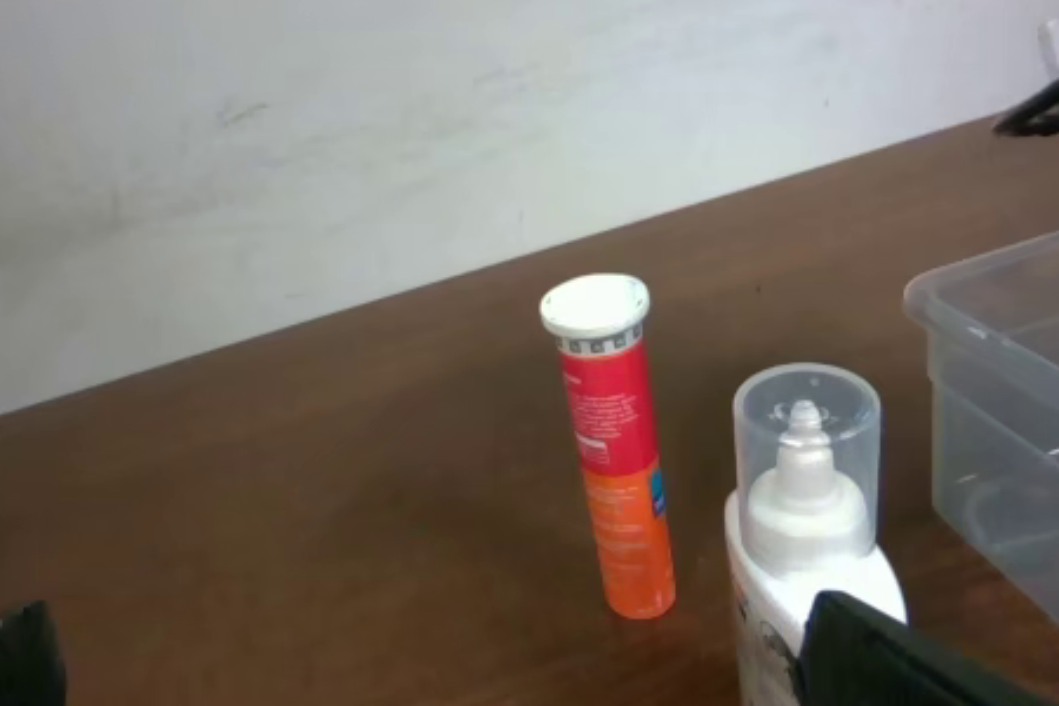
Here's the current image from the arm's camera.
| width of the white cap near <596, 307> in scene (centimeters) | 3.4 |
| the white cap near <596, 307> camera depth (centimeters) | 24.1 |
